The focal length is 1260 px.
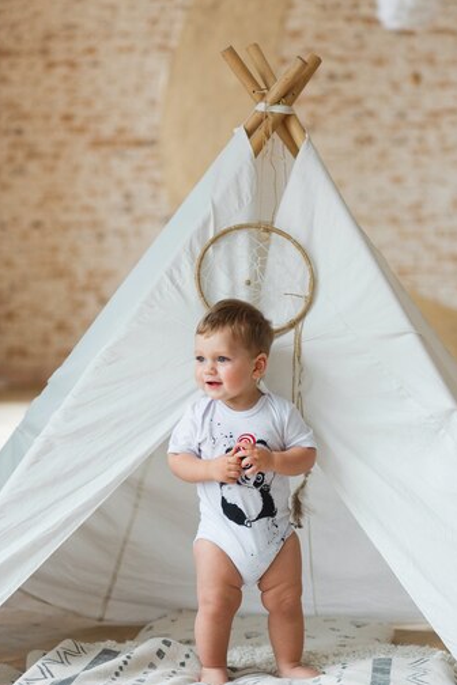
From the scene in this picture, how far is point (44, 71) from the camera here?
7.62m

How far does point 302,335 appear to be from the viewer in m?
2.50

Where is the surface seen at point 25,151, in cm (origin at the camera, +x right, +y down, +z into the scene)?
(-123, -116, 767)

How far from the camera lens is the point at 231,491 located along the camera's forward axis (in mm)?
2452

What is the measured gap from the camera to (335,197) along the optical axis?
2.54 metres

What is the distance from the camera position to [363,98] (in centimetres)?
754

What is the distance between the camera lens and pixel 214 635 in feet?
8.04

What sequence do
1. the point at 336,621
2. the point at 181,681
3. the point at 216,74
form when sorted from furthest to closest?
the point at 216,74, the point at 336,621, the point at 181,681

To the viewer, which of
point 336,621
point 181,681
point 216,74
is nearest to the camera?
point 181,681

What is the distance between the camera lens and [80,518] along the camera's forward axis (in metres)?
2.43

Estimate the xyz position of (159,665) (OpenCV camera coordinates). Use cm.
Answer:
(-14, 65, 252)

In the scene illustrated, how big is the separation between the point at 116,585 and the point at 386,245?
4.74 meters

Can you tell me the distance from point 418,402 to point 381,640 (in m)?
0.73

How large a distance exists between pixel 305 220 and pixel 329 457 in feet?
1.57

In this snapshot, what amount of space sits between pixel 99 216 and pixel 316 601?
15.9 feet

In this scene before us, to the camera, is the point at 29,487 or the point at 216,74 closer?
the point at 29,487

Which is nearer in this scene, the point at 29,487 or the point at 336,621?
the point at 29,487

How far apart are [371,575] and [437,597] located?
0.83 m

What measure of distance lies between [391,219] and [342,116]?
68 centimetres

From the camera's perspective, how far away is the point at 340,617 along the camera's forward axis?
3093 millimetres

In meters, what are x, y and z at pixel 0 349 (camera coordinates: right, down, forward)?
(-1.39, 0.05, 7.70)

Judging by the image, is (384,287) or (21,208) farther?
(21,208)

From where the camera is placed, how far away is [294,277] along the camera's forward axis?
2.53 m
